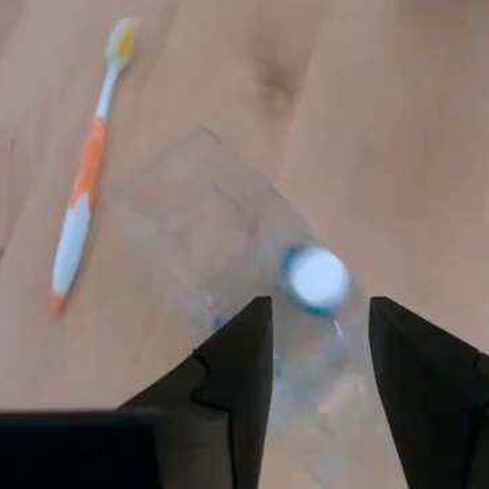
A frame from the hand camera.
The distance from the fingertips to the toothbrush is 25.8 cm.
